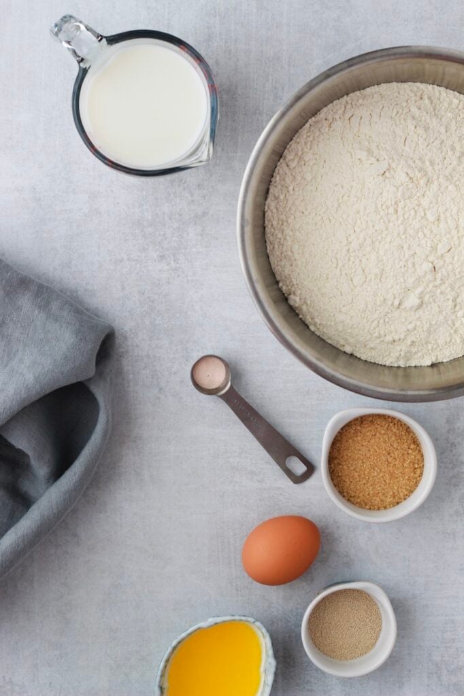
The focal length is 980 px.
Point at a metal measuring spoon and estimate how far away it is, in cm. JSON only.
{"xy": [258, 427], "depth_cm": 68.4}
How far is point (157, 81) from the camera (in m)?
0.644
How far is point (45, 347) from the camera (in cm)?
67.5
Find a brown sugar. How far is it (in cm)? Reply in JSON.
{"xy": [375, 461], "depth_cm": 67.3}
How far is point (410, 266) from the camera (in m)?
0.623
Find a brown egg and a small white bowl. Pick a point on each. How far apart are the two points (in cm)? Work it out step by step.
Brown egg: pixel (281, 549), depth: about 65.7 cm
Small white bowl: pixel (405, 503), depth: about 67.2 cm
Difference in the image plane: about 9.1 cm
Depth difference = 67.2 - 65.7 = 1.5 cm
Straight-line distance = sqrt(difference in the image plane^2 + depth difference^2) = sqrt(9.1^2 + 1.5^2) = 9.2 cm
